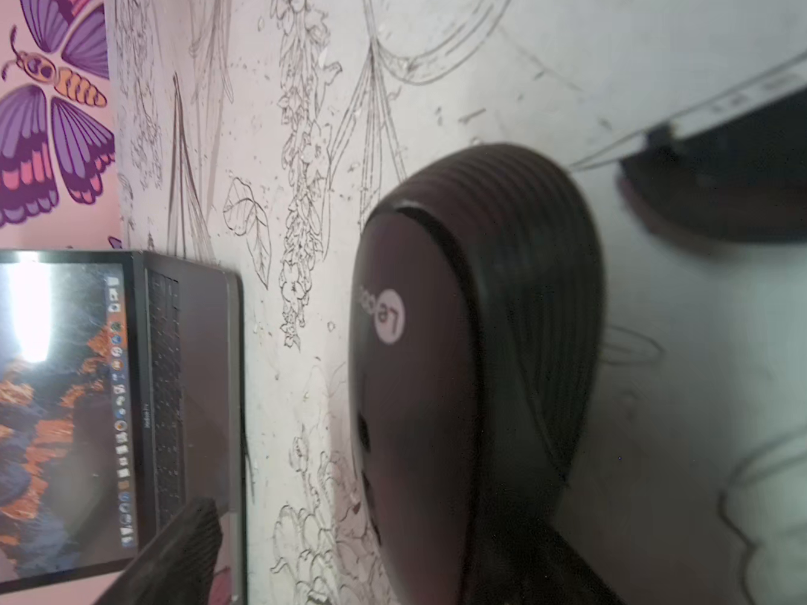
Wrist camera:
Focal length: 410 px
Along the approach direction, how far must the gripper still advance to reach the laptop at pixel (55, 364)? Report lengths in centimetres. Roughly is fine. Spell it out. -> Twenty-four centimetres.
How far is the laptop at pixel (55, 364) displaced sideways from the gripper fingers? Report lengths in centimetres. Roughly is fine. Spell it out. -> Twenty-seven centimetres to the left.
